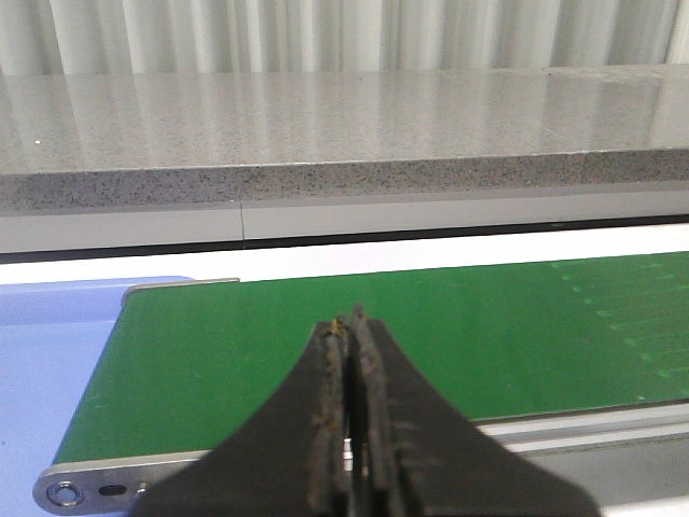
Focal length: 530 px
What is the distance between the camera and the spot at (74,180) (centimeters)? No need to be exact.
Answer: 52
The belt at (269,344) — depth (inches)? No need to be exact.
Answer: 12
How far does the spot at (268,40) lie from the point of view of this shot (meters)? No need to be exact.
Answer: 1.04
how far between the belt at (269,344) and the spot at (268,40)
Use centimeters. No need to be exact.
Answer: 86
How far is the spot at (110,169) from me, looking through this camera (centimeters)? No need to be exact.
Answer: 52
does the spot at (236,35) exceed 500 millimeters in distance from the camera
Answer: yes
